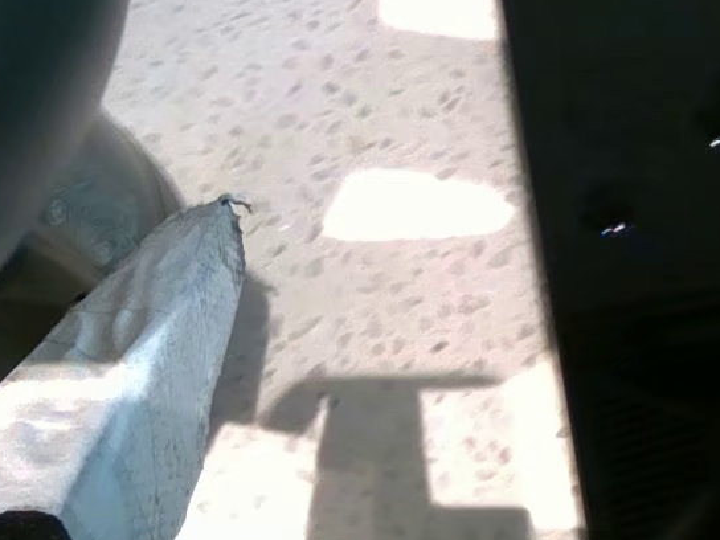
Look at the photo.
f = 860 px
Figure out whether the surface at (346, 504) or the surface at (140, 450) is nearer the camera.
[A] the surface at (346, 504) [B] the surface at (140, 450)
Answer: B
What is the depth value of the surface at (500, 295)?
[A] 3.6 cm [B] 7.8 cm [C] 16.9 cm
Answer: C
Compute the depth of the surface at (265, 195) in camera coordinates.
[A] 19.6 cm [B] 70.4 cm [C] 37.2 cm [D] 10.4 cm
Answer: A
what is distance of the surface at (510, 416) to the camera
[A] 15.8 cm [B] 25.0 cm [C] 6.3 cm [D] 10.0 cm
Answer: A
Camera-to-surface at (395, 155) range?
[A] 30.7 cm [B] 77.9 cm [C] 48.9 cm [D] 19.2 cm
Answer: D
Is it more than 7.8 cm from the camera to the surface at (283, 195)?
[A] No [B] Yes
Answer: B
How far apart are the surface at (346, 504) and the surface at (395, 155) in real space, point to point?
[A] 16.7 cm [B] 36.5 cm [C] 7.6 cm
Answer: C
